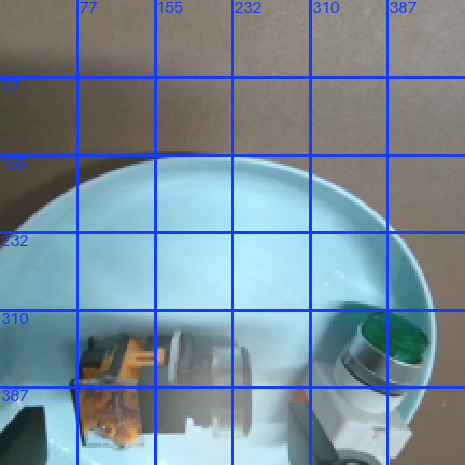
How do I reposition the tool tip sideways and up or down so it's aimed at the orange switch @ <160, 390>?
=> left 2 millimetres, then up 16 millimetres
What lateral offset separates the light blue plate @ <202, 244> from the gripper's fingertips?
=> right 13 millimetres
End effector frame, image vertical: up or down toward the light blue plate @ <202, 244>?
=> up
